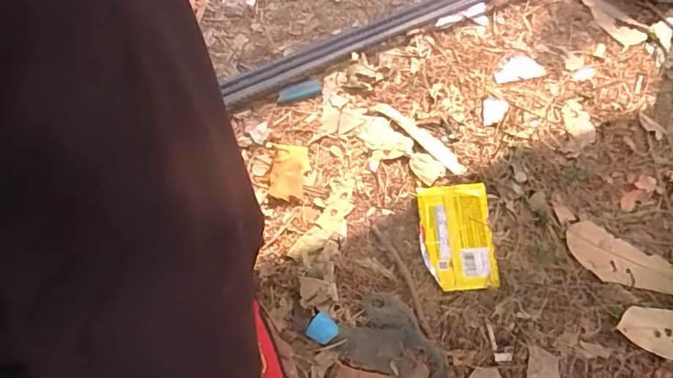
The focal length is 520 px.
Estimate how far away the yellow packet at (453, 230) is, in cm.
71.6
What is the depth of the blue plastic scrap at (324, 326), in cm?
66.0
